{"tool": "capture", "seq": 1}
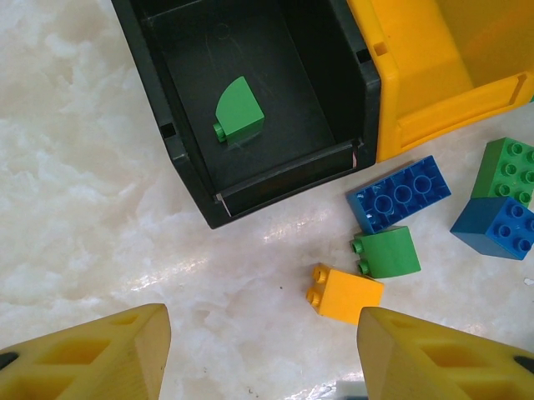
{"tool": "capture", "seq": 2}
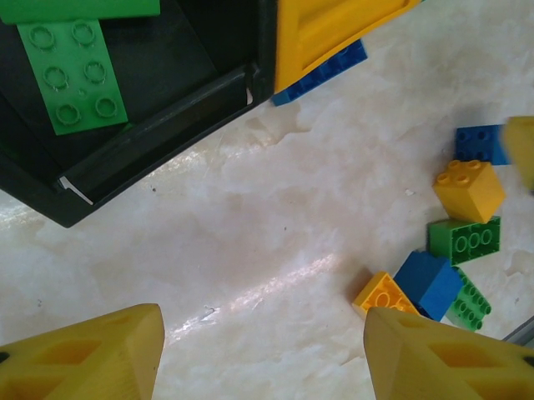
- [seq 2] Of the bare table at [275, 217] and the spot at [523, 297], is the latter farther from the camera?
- yes
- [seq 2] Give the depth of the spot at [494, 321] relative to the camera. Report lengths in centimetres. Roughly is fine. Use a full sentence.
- The depth of the spot at [494, 321] is 33 centimeters.
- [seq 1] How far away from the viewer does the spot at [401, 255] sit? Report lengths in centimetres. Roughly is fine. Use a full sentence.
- The distance between the lens and the spot at [401, 255] is 22 centimeters.
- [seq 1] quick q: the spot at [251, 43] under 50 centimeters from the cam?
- yes
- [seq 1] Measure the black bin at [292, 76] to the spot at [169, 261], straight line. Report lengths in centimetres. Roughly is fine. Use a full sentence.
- Going straight from the black bin at [292, 76] to the spot at [169, 261] covers 17 centimeters.
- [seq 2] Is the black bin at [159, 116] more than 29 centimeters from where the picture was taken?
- no
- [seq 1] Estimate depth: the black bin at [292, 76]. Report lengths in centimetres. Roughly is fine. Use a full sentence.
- The range from the camera to the black bin at [292, 76] is 25 centimeters.
